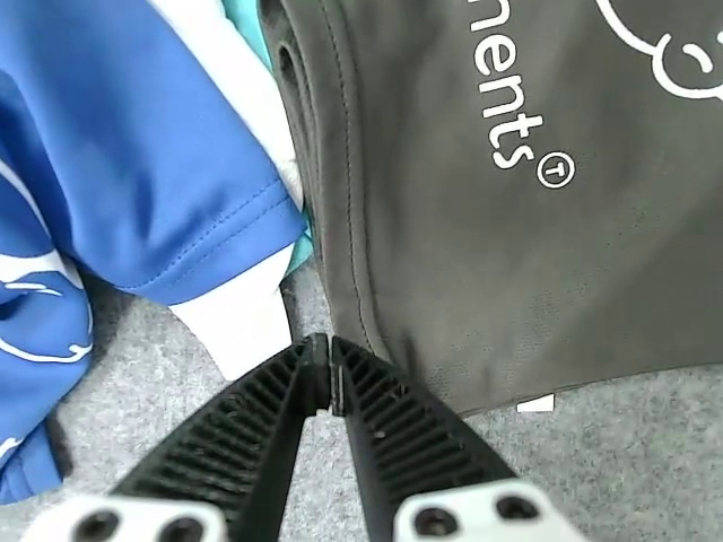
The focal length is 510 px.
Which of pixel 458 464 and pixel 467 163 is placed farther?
pixel 467 163

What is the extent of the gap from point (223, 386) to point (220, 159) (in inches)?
3.69

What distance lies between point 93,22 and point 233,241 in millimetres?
74

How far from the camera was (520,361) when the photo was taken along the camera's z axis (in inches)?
7.60

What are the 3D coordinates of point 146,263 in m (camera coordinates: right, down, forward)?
(-0.063, 0.000, 0.160)

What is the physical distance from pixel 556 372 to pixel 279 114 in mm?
137

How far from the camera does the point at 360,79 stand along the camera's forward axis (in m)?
0.165

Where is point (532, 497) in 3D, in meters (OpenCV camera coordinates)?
(0.026, 0.033, 0.074)

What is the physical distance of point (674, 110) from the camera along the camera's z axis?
176 millimetres

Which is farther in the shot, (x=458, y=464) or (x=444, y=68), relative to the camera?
(x=444, y=68)

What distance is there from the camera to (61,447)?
21.1 centimetres

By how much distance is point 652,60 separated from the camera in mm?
174

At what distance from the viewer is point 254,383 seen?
0.348 feet

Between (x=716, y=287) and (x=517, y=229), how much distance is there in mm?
76

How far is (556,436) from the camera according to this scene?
203 mm

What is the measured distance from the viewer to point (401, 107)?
173 millimetres

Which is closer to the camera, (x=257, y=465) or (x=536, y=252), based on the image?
(x=257, y=465)

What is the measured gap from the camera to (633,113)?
17.7cm

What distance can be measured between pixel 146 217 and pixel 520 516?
0.125 m

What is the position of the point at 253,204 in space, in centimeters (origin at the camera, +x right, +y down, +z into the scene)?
(-2.9, -1.8, 15.7)

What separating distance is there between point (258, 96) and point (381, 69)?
0.041 meters
